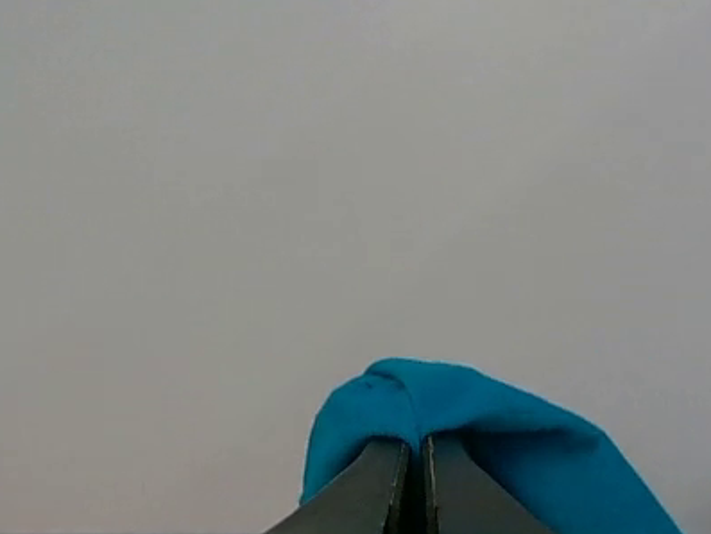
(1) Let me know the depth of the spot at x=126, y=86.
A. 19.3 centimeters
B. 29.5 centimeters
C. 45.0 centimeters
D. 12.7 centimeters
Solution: C
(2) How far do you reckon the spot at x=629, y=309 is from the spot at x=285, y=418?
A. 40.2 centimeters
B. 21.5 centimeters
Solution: B
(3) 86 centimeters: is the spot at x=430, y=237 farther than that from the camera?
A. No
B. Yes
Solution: A
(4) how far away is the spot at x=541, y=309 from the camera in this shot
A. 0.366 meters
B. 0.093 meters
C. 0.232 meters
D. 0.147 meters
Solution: A
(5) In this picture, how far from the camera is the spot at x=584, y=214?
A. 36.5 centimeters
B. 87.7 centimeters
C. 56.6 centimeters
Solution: A
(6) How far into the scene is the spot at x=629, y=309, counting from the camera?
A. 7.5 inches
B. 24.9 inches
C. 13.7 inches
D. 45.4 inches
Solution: C
